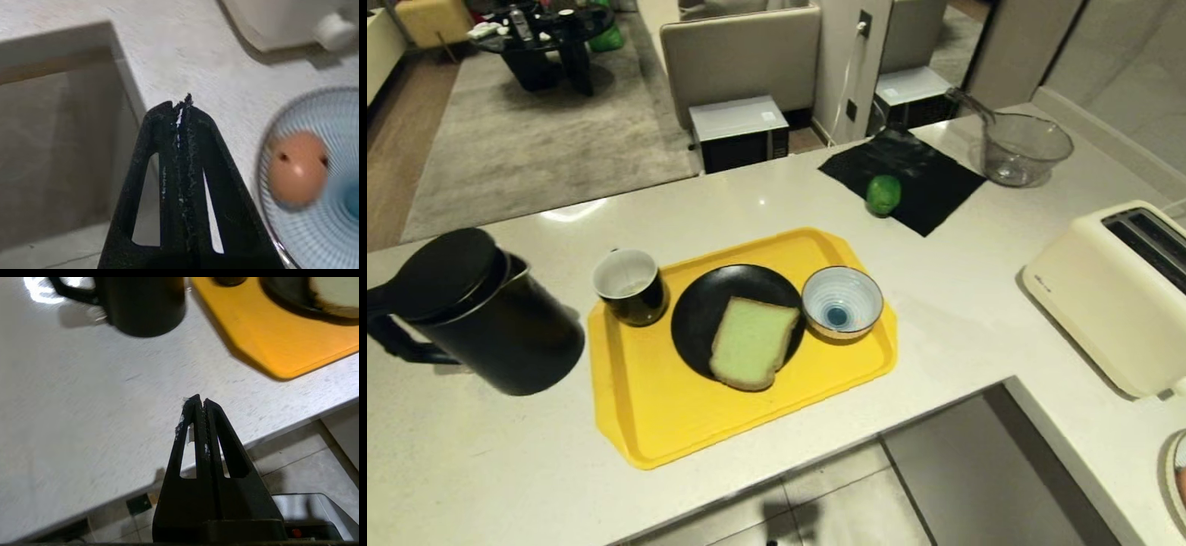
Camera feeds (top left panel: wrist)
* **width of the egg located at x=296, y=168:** 4.1 cm.
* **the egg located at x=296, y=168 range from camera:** 30.4 cm.
